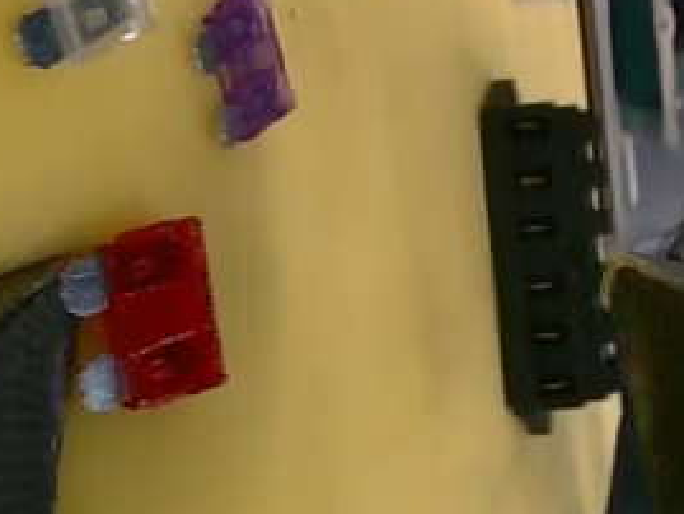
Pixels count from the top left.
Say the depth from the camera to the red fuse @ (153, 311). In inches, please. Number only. 3.8
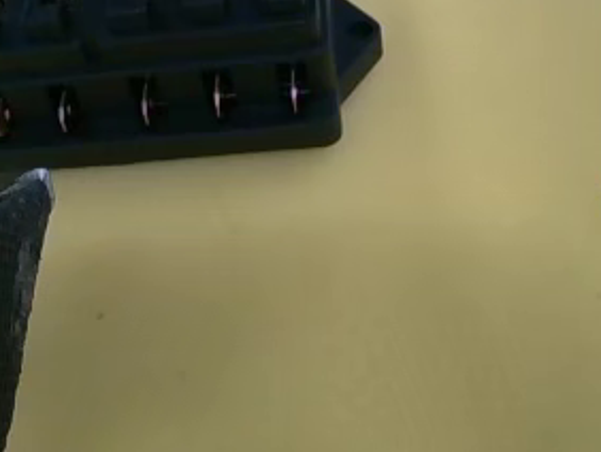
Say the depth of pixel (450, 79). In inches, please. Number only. 6.7
